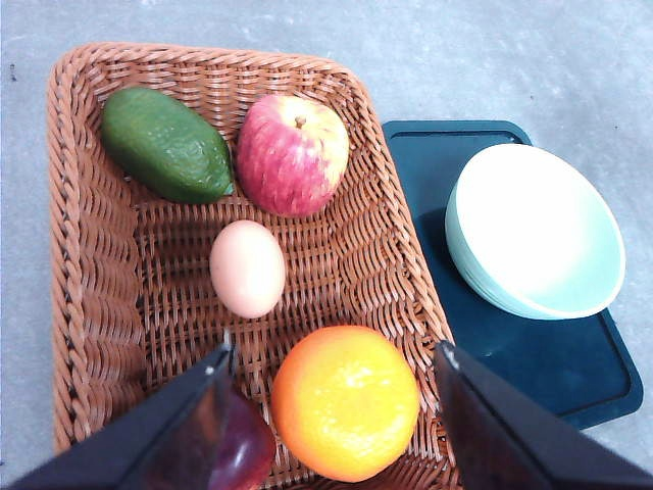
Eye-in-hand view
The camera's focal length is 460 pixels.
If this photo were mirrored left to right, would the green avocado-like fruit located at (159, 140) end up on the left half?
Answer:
no
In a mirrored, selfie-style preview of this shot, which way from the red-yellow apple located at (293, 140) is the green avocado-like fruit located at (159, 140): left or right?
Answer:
right
